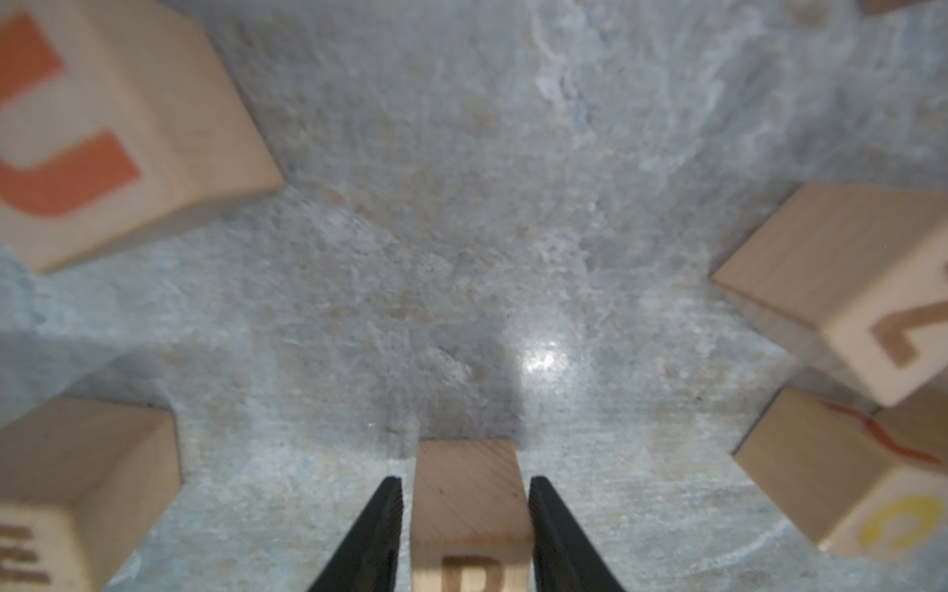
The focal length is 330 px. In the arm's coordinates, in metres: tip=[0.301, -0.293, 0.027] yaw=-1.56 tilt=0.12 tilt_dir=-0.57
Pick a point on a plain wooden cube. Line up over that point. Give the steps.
Plain wooden cube: at (837, 278)
Spot straight below the gripper: (467, 488)
Error right in the picture: about 0.070 m
Error up in the picture: about 0.062 m
Picture right, in the arm's axes = (cos(yaw), sin(yaw)) = (cos(-1.56), sin(-1.56)) = (0.011, -1.000)
Picture up, in the arm's axes = (-sin(yaw), cos(yaw)) = (1.000, 0.011)
Move = error right * picture right + error up * picture up = 0.070 * (0.011, -1.000) + 0.062 * (1.000, 0.011) = (0.063, -0.069) m
Goal = tip + move = (0.301, -0.293) + (0.063, -0.069) = (0.364, -0.362) m
Length of the move = sqrt(0.063^2 + (-0.069)^2) = 0.093 m
Already lined up (within 0.02 m)? 0.093 >= 0.02, so no
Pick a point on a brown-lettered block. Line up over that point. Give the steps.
Brown-lettered block: at (472, 527)
Spot straight below the gripper: (467, 488)
Error right in the picture: about 0.000 m
Error up in the picture: about 0.007 m (measured parallel to the ground, though from here the point appears below the landing spot)
Picture right, in the arm's axes = (cos(yaw), sin(yaw)) = (cos(-1.56), sin(-1.56)) = (0.011, -1.000)
Picture up, in the arm's axes = (-sin(yaw), cos(yaw)) = (1.000, 0.011)
Move = error right * picture right + error up * picture up = 0.000 * (0.011, -1.000) + 0.007 * (1.000, 0.011) = (0.007, 0.000) m
Goal = tip + move = (0.301, -0.293) + (0.007, 0.000) = (0.308, -0.293) m
Length of the move = sqrt(0.007^2 + 0.000^2) = 0.007 m
Already lined up (within 0.02 m)? 0.007 < 0.02, so yes
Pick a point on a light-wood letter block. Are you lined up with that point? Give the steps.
Light-wood letter block: at (841, 447)
Spot straight below the gripper: (467, 488)
Error right in the picture: about 0.097 m
Error up in the picture: about 0.017 m
Picture right, in the arm's axes = (cos(yaw), sin(yaw)) = (cos(-1.56), sin(-1.56)) = (0.011, -1.000)
Picture up, in the arm's axes = (-sin(yaw), cos(yaw)) = (1.000, 0.011)
Move = error right * picture right + error up * picture up = 0.097 * (0.011, -1.000) + 0.017 * (1.000, 0.011) = (0.018, -0.097) m
Goal = tip + move = (0.301, -0.293) + (0.018, -0.097) = (0.319, -0.390) m
Length of the move = sqrt(0.018^2 + (-0.097)^2) = 0.099 m
Lined up (within 0.02 m)? 0.099 >= 0.02, so no
